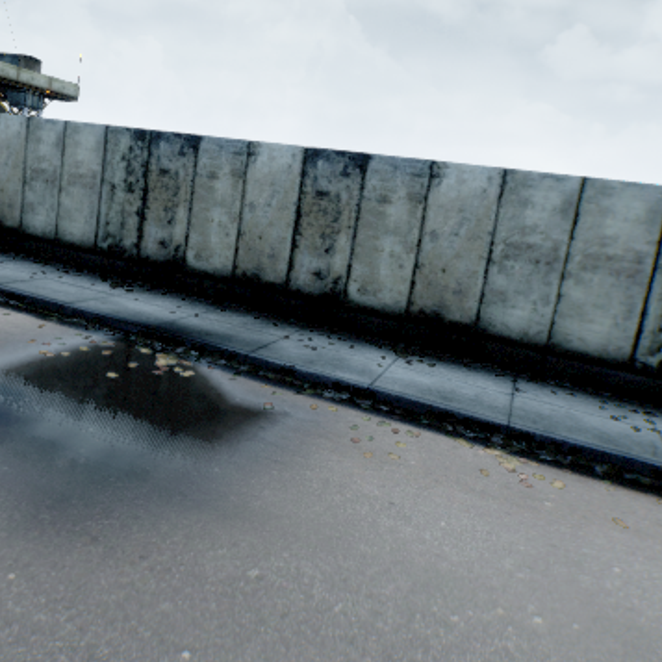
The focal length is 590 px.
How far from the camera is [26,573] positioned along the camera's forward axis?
155 inches

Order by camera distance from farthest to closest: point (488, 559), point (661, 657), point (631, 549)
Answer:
point (631, 549) > point (488, 559) > point (661, 657)

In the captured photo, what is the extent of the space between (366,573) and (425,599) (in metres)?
0.45

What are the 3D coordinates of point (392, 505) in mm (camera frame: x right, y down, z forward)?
(532, 1598, 5854)

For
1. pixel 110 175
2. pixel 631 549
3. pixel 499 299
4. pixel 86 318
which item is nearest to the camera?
pixel 631 549

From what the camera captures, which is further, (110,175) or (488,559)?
(110,175)

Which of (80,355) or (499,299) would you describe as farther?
(499,299)

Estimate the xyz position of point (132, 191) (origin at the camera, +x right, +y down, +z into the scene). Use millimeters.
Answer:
(-4500, -3164, 12711)

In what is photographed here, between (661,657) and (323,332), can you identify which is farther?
(323,332)

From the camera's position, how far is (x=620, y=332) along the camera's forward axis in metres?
10.3

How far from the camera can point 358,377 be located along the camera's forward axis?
8954 millimetres

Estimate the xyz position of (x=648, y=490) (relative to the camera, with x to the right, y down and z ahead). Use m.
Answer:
(3.51, 1.74, 7.39)

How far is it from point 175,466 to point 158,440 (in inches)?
22.5

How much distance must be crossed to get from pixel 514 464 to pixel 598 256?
451 centimetres

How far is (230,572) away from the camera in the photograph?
4416 mm

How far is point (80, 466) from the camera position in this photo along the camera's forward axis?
17.6 feet

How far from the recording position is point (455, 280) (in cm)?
1093

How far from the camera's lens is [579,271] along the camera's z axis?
33.8 ft

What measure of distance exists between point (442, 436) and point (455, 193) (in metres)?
4.78

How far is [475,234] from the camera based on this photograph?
35.0 feet

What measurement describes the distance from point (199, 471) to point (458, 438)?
11.7ft

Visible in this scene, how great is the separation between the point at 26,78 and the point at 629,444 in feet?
110

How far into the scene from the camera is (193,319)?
10.6 meters
